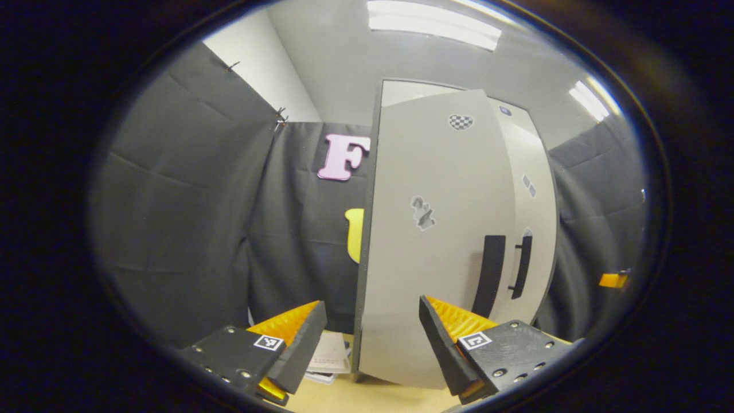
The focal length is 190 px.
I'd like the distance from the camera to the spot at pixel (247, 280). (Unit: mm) Maybe 691 mm.
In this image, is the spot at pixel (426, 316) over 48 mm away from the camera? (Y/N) Y
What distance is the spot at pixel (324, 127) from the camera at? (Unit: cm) Depth: 104.9 cm.
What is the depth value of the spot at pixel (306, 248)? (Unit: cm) Somewhere near 83.1 cm.
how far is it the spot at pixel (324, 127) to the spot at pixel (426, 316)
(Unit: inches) About 47.5 in apart.
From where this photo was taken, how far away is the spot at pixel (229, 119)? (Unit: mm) 593 mm.
